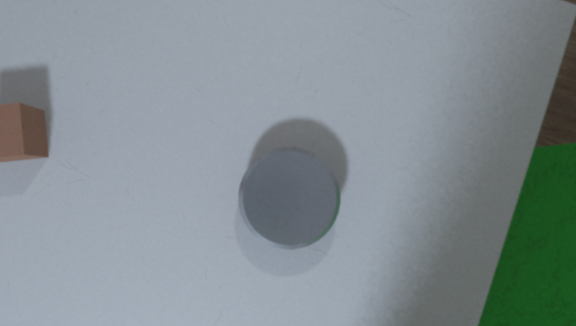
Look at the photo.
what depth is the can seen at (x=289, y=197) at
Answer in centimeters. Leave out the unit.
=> 38.1
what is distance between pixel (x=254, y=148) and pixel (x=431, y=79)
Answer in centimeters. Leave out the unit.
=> 17.2
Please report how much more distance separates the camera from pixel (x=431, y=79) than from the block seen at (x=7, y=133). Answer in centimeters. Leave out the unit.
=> 6.2
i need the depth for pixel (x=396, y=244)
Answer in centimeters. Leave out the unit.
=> 42.0
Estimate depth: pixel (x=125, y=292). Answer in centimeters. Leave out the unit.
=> 40.6
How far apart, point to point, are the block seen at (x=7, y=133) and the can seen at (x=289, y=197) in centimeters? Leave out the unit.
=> 23.4
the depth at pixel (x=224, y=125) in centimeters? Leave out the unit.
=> 41.6
